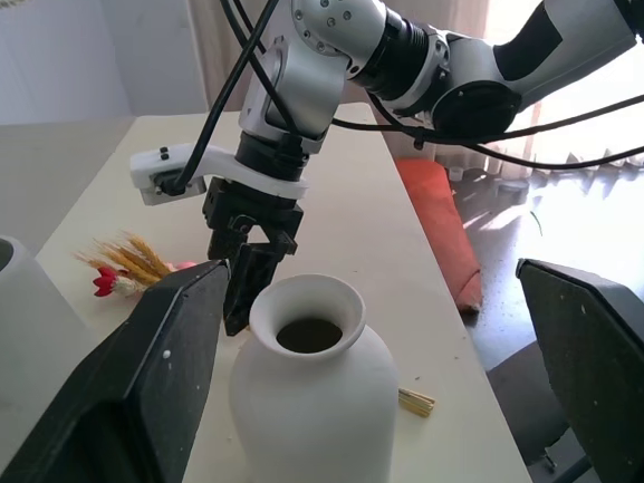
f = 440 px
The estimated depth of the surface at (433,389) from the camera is 28.8 cm.
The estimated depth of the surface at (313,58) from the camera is 28.2 cm.
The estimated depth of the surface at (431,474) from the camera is 24.4 cm.
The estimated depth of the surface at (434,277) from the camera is 37.7 cm.
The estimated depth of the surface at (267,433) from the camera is 17.3 cm.
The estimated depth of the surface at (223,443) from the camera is 26.5 cm.
